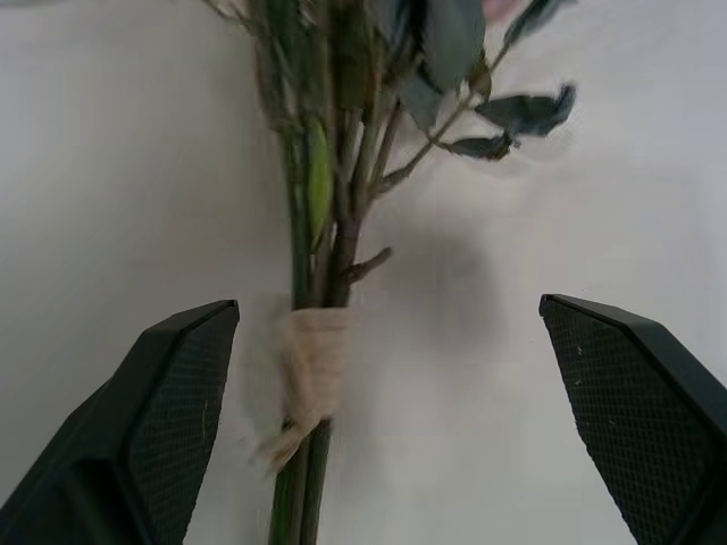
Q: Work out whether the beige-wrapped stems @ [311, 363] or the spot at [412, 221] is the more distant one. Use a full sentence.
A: When the beige-wrapped stems @ [311, 363] and the spot at [412, 221] are compared by camera distance, the farther is the spot at [412, 221].
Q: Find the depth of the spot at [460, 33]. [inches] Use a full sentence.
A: The spot at [460, 33] sits 4.0 inches from the camera.
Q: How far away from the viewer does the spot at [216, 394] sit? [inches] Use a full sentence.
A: In this image, the depth of the spot at [216, 394] is roughly 3.5 inches.
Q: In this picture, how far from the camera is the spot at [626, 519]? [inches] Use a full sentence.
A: The spot at [626, 519] sits 2.8 inches from the camera.
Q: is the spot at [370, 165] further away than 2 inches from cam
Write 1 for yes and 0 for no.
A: 1
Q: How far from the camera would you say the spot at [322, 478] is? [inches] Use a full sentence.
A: The camera sees the spot at [322, 478] at a depth of 3.9 inches.
